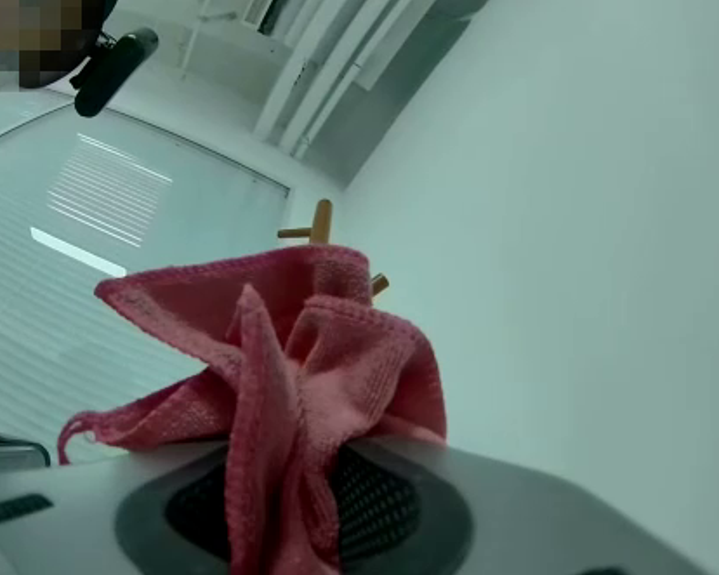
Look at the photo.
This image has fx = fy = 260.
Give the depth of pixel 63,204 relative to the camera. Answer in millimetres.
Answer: 380 mm
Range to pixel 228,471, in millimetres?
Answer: 61 mm
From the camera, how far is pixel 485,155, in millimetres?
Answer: 563 mm
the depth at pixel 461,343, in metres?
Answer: 0.469 m
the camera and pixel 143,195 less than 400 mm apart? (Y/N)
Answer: N
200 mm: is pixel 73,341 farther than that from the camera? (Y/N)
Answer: Y
